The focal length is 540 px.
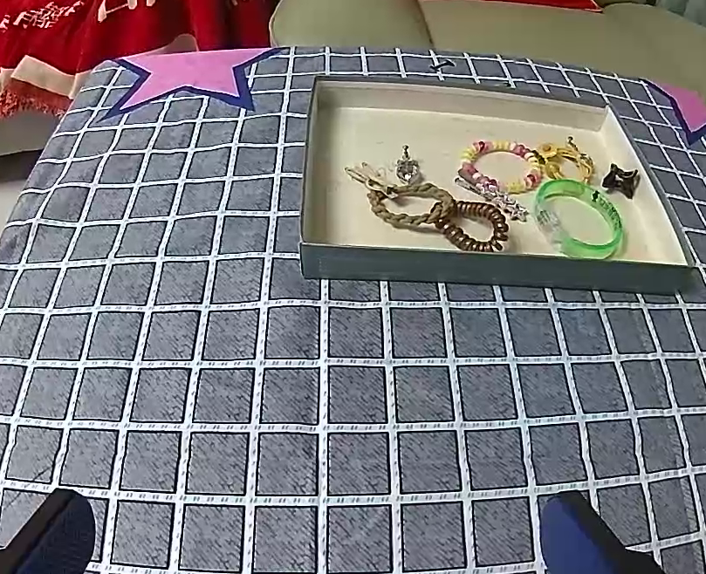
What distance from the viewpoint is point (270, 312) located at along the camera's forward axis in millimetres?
340

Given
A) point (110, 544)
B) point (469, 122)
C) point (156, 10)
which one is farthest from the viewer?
point (156, 10)

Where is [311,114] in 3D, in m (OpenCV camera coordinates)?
(-0.033, -0.142, 0.427)

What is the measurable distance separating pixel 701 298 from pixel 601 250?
0.10m

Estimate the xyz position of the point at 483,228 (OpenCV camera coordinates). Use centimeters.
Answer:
(9.7, -4.4, 39.1)

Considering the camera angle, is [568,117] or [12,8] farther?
[12,8]

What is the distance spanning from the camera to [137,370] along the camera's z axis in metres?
0.31

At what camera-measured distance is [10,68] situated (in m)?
0.86

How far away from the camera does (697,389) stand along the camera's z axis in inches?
12.56

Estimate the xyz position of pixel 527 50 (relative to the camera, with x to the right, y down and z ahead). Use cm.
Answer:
(29.4, -40.0, 81.0)

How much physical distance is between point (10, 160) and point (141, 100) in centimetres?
102.8

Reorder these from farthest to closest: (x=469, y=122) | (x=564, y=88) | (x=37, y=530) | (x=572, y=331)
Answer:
(x=564, y=88), (x=469, y=122), (x=572, y=331), (x=37, y=530)

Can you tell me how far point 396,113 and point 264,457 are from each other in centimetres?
33.3

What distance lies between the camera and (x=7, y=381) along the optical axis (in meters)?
0.30

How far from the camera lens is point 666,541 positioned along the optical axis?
0.835 ft

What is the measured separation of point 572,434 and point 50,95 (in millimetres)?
1064

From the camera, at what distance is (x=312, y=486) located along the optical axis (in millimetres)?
273

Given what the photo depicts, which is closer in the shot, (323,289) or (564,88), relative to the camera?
(323,289)

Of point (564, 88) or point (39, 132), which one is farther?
point (39, 132)

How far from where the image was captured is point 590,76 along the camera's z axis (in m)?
0.57

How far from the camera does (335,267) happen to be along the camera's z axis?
350 millimetres

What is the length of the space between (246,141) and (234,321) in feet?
0.62

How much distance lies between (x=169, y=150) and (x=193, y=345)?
0.677ft
